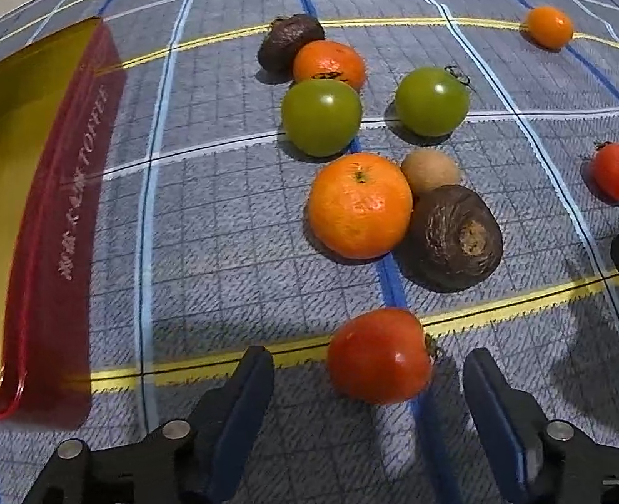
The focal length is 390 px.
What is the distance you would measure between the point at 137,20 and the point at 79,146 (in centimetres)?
19.4

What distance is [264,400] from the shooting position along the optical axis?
4.01 inches

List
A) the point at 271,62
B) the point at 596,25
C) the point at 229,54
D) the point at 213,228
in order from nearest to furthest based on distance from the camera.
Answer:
the point at 213,228 → the point at 271,62 → the point at 229,54 → the point at 596,25

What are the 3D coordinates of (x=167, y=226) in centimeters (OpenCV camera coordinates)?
(-6.6, -1.1, 16.8)

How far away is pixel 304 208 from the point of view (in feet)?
0.55

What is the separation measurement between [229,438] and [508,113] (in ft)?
0.70

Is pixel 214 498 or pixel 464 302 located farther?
pixel 464 302

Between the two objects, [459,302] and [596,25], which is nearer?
[459,302]

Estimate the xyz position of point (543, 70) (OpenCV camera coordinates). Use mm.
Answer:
(161, -131, 213)

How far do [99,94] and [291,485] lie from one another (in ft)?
0.71

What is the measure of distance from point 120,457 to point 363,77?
190mm

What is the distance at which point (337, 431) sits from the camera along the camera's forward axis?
0.12m

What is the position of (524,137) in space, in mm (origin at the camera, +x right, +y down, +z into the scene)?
(117, -64, 181)

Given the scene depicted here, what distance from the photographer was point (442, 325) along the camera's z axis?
13.8 cm

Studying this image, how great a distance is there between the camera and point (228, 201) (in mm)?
170

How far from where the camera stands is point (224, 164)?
0.18 m

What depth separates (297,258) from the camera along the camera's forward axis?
0.512ft

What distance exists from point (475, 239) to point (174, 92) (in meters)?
0.19

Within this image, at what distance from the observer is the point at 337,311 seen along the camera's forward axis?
144 millimetres

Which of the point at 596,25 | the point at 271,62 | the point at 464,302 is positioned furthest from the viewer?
the point at 596,25

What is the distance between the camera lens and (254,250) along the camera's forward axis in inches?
6.29

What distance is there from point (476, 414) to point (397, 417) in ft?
0.13
